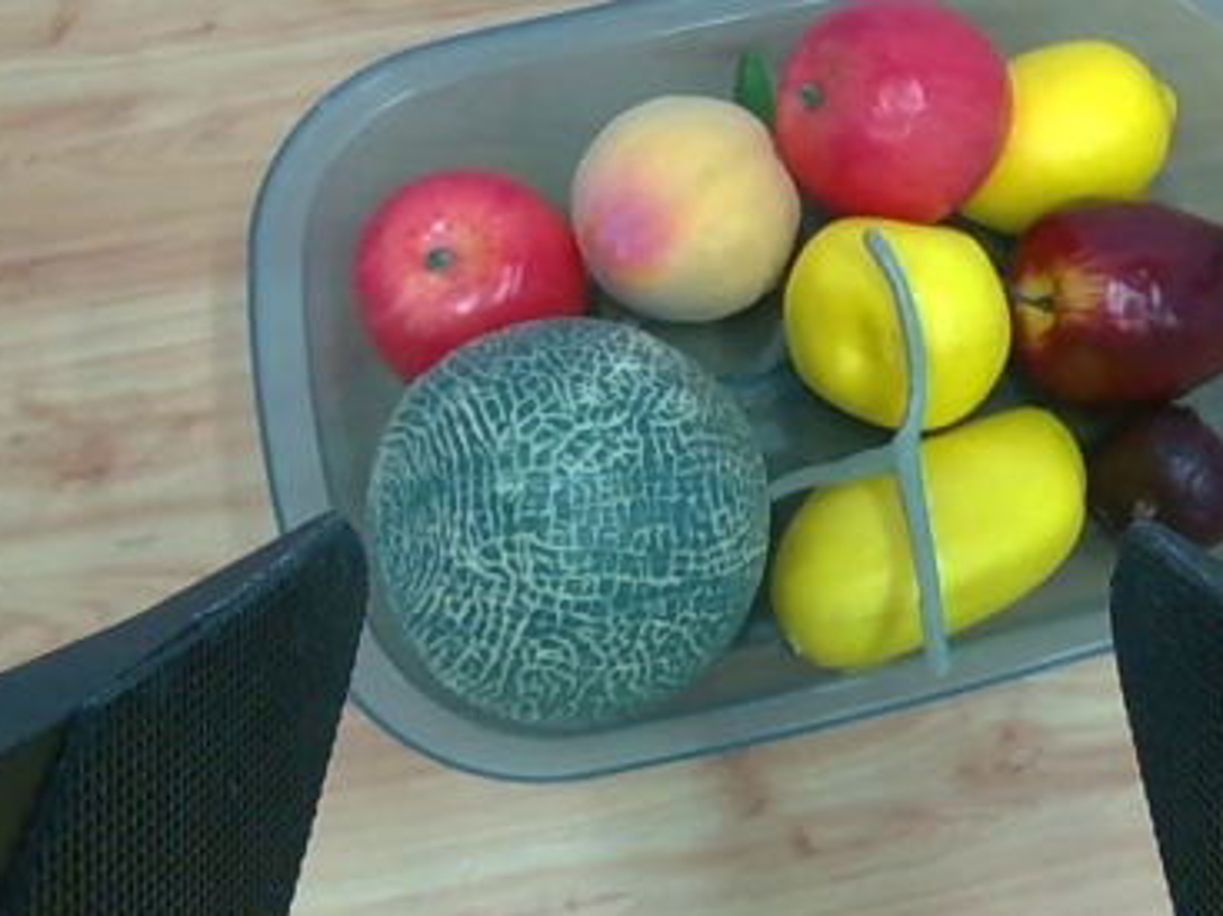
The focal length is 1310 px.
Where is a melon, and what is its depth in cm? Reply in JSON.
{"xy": [564, 481], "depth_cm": 33.8}
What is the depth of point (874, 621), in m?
0.397
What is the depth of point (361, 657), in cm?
36.2
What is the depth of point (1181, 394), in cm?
44.9
